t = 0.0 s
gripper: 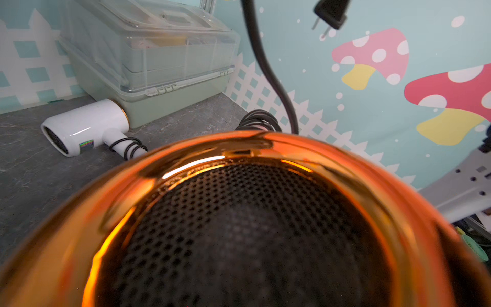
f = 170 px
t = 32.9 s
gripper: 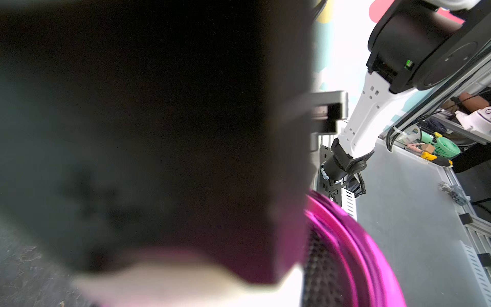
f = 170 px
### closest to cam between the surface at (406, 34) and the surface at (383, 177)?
the surface at (406, 34)

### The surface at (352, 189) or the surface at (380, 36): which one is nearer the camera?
the surface at (380, 36)

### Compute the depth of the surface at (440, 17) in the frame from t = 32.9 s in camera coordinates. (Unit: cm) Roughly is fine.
about 20 cm

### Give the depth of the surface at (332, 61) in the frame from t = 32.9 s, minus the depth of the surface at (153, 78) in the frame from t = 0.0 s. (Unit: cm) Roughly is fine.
24 cm

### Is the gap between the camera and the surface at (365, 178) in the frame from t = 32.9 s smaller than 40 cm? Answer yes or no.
no

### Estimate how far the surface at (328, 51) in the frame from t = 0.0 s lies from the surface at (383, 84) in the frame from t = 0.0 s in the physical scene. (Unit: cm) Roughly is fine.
about 18 cm

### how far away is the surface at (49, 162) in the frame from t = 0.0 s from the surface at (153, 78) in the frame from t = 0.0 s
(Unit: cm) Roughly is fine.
about 24 cm

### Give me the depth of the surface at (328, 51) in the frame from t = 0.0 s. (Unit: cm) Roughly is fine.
about 53 cm

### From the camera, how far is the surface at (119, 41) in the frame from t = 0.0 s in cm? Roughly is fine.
about 30 cm

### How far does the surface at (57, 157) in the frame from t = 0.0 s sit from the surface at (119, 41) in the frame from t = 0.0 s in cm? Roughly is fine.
about 23 cm

